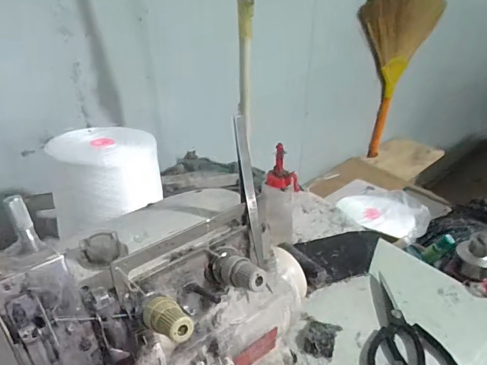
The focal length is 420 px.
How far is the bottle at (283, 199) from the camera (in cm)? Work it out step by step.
Endpoints: (285, 151), (270, 240)
Physical size ≈ 12.6 cm
Apparent size = √((285 − 270)² + (240 − 151)²) = 90 px
Depth = focal length × physical size / apparent size = 420 × 12.6 / 90 = 58.8 cm
